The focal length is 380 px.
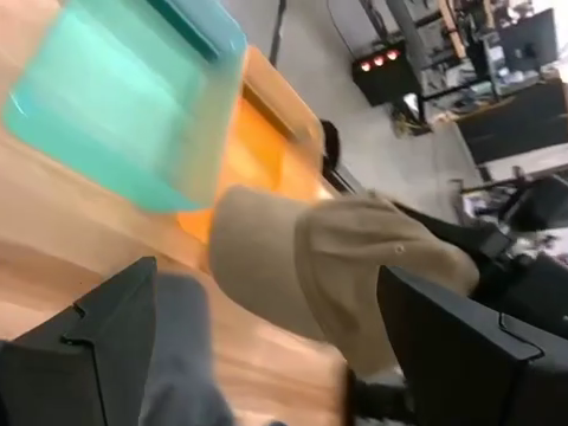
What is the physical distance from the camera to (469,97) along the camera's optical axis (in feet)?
13.835

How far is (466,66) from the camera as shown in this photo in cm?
408.1

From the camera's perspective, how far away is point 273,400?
0.489m

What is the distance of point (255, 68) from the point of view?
510 mm

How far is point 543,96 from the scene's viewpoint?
4.306 meters

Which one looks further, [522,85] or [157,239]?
[522,85]

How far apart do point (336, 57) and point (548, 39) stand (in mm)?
1791

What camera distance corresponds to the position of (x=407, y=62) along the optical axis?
349.2cm

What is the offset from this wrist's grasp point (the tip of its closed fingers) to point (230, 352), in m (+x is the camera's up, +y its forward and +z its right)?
(-0.143, 0.333, -0.065)

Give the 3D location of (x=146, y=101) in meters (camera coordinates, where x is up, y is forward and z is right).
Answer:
(0.122, 0.407, -0.150)

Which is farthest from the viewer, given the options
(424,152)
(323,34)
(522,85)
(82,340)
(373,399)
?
(424,152)

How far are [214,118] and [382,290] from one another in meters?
0.362

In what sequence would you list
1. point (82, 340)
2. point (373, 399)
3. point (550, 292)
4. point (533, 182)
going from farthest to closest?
point (373, 399) > point (533, 182) > point (550, 292) > point (82, 340)

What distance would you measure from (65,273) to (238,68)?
11.76 inches

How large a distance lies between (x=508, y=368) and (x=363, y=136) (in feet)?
11.882

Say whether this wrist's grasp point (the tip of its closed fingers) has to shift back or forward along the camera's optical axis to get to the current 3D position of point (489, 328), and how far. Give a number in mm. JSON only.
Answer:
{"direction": "back", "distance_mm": 36}

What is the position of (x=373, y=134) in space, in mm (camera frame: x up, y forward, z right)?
(756, 3770, 850)

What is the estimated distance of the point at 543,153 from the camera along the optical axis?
473.3 centimetres

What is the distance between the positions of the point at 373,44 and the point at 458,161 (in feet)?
7.456

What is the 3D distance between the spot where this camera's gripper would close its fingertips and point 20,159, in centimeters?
28.4

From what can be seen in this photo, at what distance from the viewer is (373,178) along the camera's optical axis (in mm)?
3532

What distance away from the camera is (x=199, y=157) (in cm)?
41.2

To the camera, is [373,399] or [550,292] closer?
[550,292]

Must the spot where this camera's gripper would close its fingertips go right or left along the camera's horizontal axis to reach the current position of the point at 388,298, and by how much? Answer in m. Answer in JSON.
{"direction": "right", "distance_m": 0.026}

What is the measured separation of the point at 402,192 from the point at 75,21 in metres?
4.029

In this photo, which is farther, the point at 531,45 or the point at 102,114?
the point at 531,45

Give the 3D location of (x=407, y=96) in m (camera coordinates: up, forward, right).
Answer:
(1.118, 3.779, 1.177)
